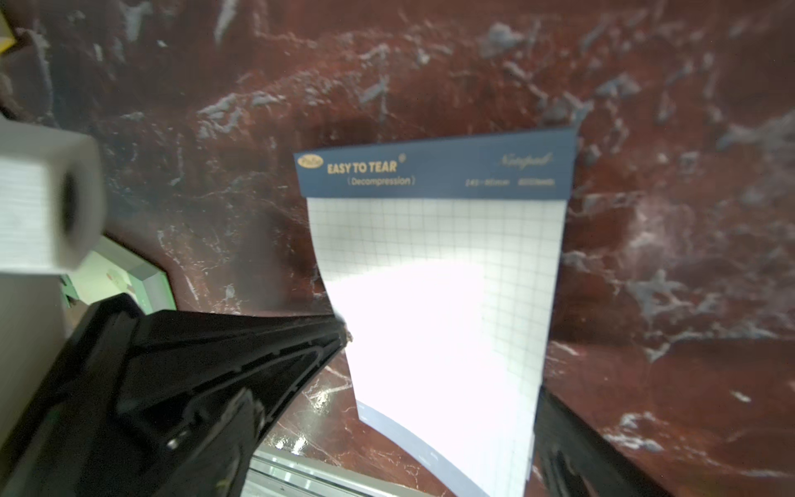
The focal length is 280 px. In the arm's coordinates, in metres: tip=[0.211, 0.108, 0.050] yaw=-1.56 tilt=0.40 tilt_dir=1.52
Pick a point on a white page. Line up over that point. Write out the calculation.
White page: at (440, 273)
Going straight down, the gripper lands at: (418, 345)
Gap right in the image ≈ 0.007 m
Gap up in the image ≈ 0.035 m
Image right, in the arm's axes = (cos(yaw), sin(yaw)) = (cos(-1.56), sin(-1.56)) = (0.011, -1.000)
Image up, in the arm's axes = (-sin(yaw), cos(yaw)) = (1.000, 0.011)
Move = gap right · image right + gap up · image up = 0.007 · (0.011, -1.000) + 0.035 · (1.000, 0.011) = (0.035, -0.007) m
New position = tip + move = (0.211, 0.108) + (0.035, -0.007) = (0.246, 0.101) m
Length of the move = √(0.035² + (-0.007)²) = 0.036 m
Lined up to begin with (within 0.02 m)? 0.036 ≥ 0.02, so no
